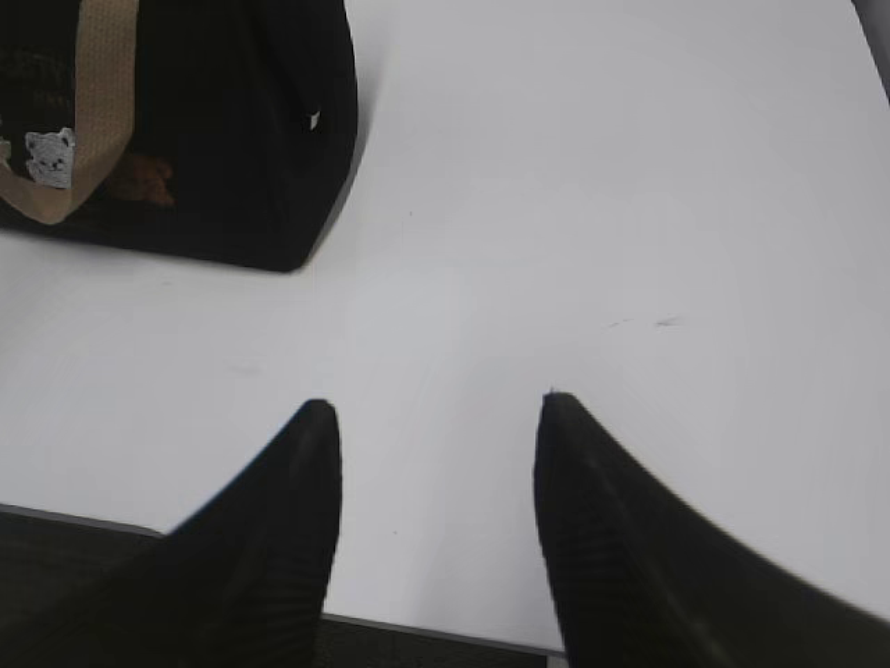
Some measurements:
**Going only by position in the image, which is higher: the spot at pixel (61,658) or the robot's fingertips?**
the robot's fingertips

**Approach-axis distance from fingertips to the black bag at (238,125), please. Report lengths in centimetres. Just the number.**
25.6

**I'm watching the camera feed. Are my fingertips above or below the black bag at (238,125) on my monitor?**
below

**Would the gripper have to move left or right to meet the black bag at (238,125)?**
left

